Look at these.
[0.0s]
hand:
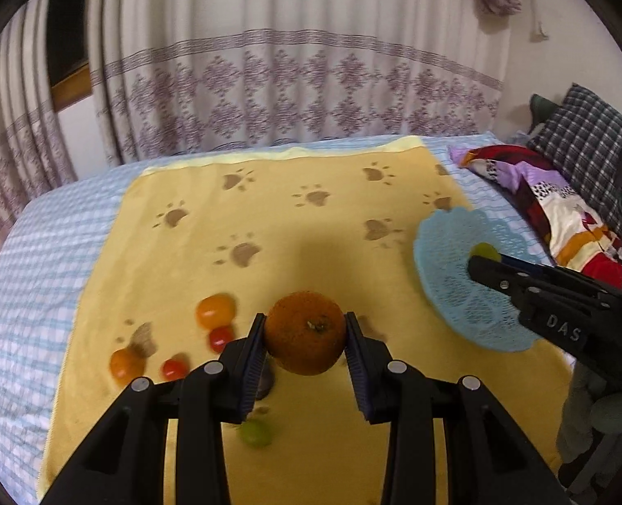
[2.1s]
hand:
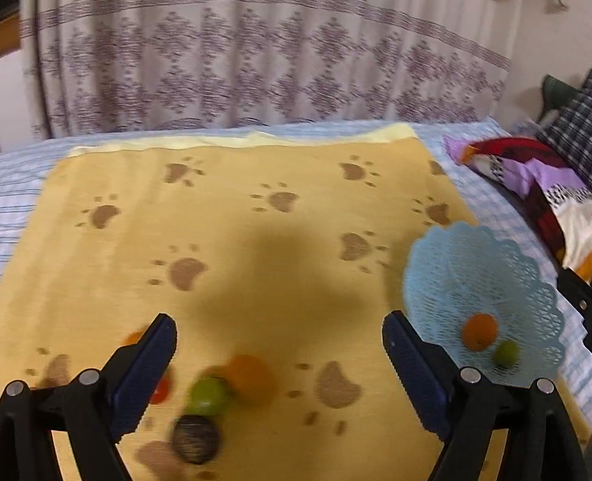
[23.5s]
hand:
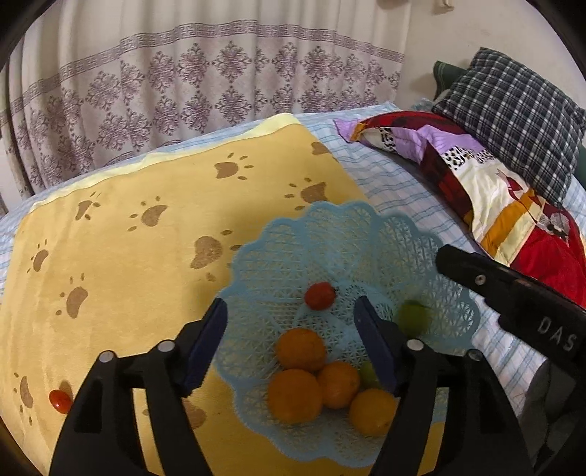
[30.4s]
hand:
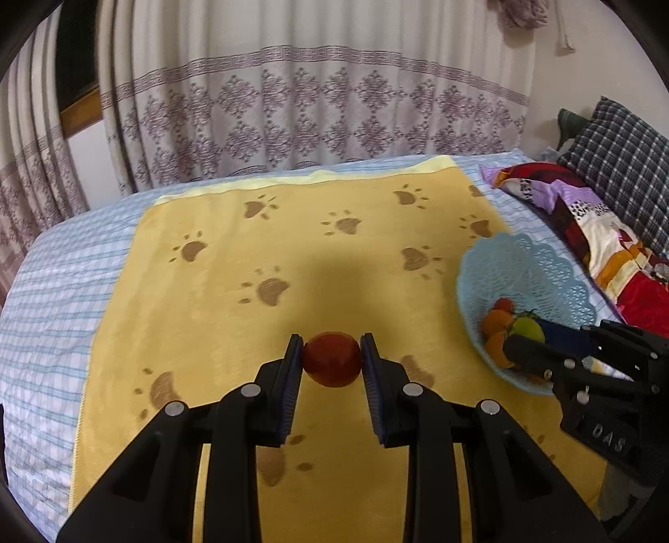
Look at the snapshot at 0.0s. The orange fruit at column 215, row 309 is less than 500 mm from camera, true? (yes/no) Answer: Yes
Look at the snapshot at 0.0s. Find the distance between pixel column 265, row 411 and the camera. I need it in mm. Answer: 196 mm
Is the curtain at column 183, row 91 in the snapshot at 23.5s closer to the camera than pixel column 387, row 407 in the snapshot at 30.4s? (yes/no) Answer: No
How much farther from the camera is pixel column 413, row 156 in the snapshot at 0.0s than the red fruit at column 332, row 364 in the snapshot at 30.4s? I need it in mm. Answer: 378 mm
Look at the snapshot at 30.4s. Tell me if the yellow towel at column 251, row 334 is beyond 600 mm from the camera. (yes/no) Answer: No
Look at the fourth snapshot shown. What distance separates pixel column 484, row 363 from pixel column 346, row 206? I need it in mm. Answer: 315 mm
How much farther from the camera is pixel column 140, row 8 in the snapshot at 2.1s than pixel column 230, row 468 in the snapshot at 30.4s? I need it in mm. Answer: 399 mm
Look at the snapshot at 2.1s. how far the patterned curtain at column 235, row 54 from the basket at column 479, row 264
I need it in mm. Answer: 699 mm
